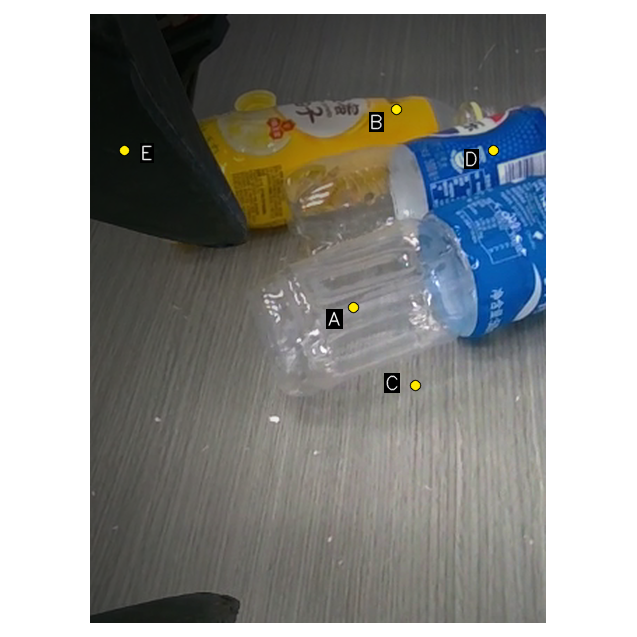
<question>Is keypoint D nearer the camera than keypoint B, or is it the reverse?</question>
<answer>Keypoint D</answer>
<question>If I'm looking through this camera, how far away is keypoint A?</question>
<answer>27.9 centimetres</answer>
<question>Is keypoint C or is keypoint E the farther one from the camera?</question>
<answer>Keypoint C</answer>
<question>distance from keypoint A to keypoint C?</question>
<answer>6.0 centimetres</answer>
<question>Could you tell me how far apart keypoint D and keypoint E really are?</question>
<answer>26.5 centimetres</answer>
